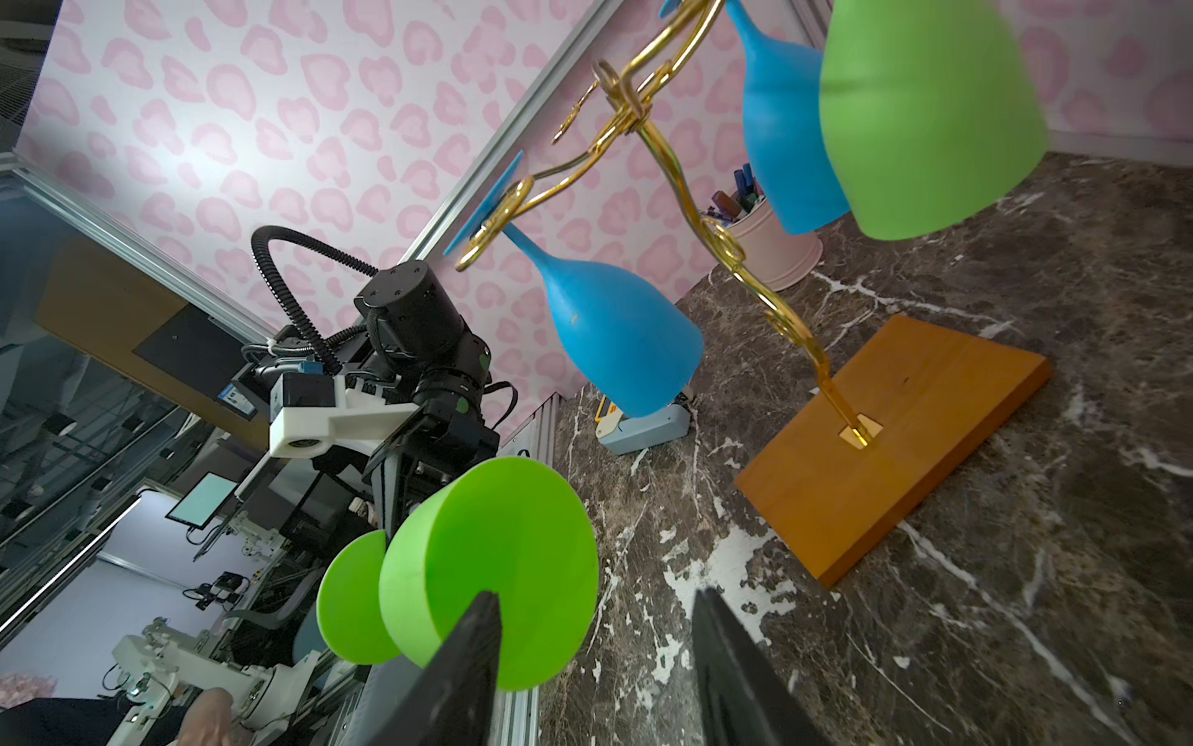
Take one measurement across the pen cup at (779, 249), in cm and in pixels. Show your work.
True size ~ 11.4 cm
Edges: (745, 215), (805, 275)
Apparent size = sqrt((805 - 745)**2 + (275 - 215)**2) = 85 px
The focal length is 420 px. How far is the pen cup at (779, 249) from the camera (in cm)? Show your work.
Depth = focal length * true size / apparent size = 420 * 11.4 / 85 = 56.3 cm
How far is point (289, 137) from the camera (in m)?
0.689
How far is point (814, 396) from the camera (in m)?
0.404
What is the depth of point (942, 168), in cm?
19.6
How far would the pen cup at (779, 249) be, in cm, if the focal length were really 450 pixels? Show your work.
Depth = focal length * true size / apparent size = 450 * 11.4 / 85 = 60.4 cm
